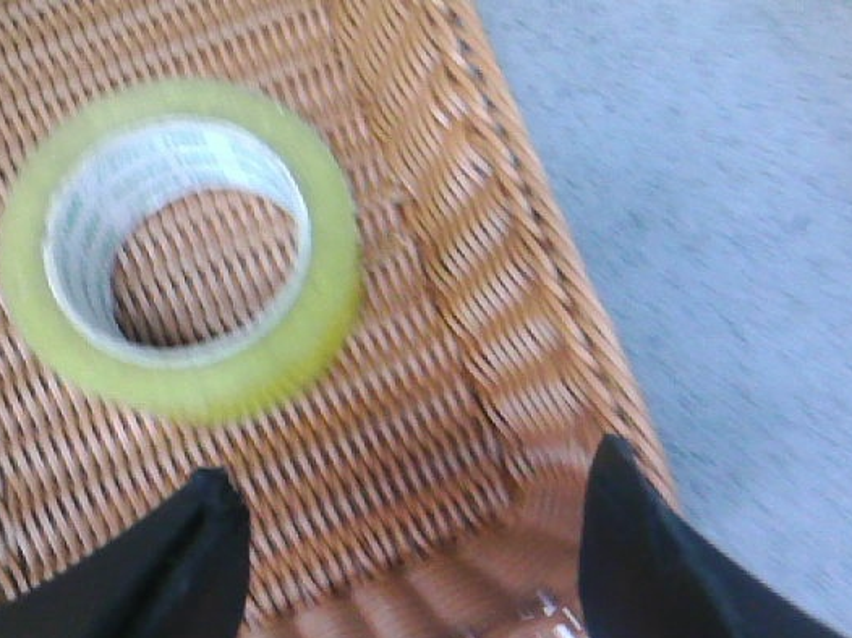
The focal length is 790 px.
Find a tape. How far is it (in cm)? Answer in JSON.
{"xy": [156, 144], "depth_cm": 26.3}
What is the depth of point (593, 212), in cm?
32.4
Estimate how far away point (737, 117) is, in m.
0.333
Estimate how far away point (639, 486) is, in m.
0.104
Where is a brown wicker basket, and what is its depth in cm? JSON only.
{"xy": [410, 489], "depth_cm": 28.6}
